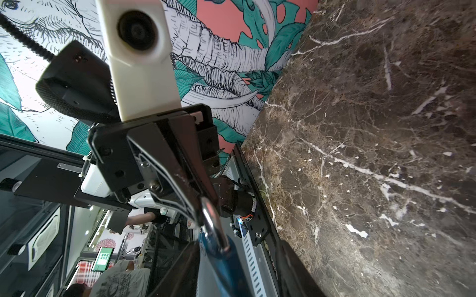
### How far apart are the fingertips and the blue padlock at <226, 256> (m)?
Estimated at 0.013 meters.

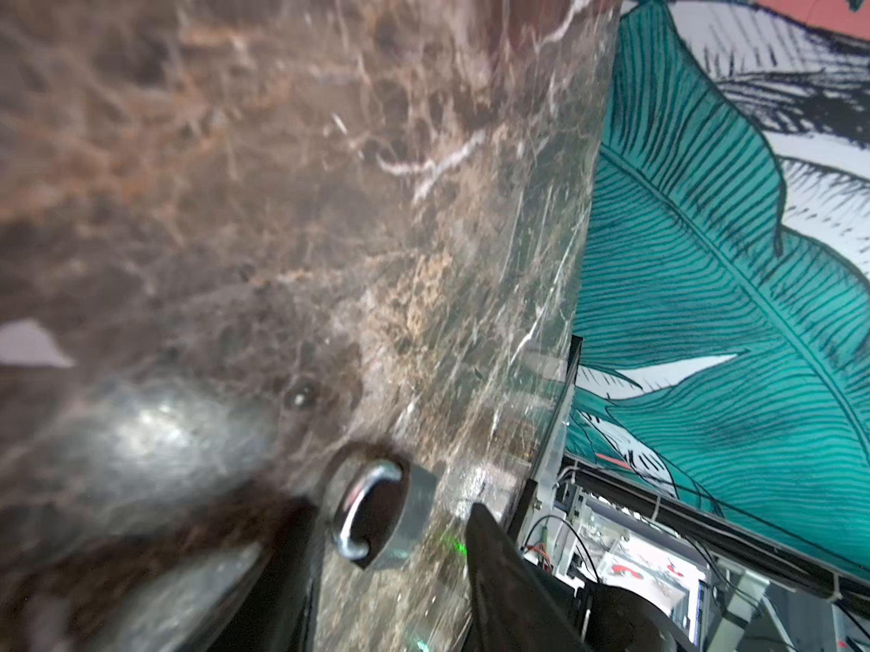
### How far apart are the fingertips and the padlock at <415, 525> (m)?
Estimated at 0.029 meters.

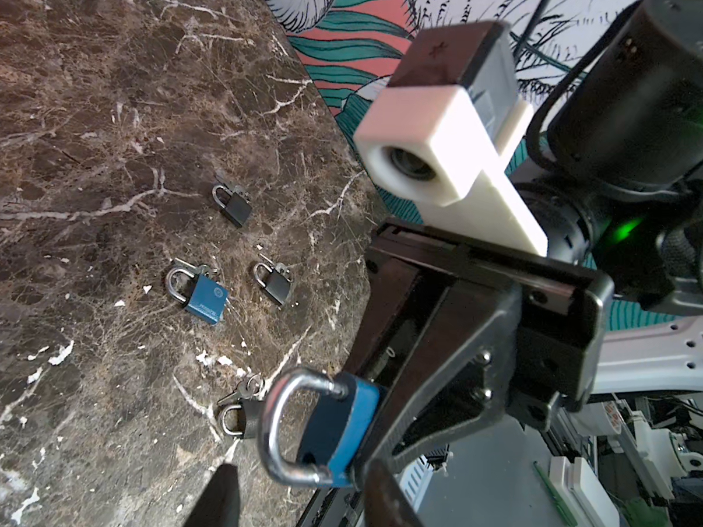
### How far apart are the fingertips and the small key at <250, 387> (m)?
Estimated at 0.313 meters.

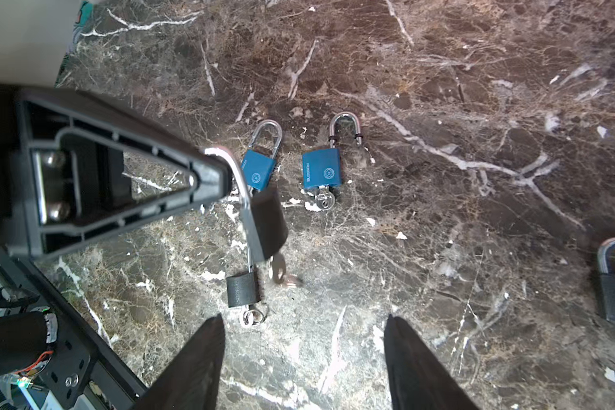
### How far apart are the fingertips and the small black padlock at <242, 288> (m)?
Estimated at 0.193 meters.

